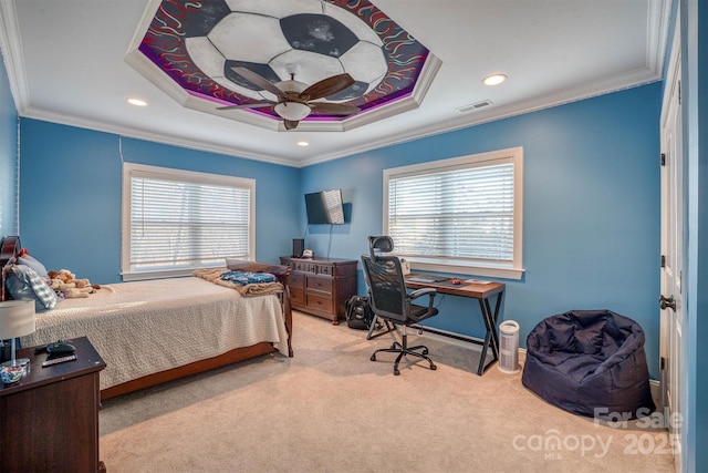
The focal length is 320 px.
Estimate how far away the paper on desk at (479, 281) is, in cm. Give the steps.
Edge pixels: (465, 281), (490, 282)
Real span across the view ≈ 27.3 cm
Apparent span = √((490 - 465)² + (282 - 281)²) = 25 px
Distance = focal length · real span / apparent span = 320 · 27.3 / 25 = 349.4 cm
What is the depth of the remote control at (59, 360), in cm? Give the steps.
Edge pixels: (41, 365), (76, 356)
Real span across the view ≈ 17.7 cm
Apparent span = √((76 - 41)² + (365 - 356)²) = 36 px
Distance = focal length · real span / apparent span = 320 · 17.7 / 36 = 157.3 cm
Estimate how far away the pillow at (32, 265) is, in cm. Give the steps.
Edge pixels: (17, 258), (48, 275)
Real span across the view ≈ 28.5 cm
Apparent span = √((48 - 17)² + (275 - 258)²) = 35 px
Distance = focal length · real span / apparent span = 320 · 28.5 / 35 = 260.6 cm
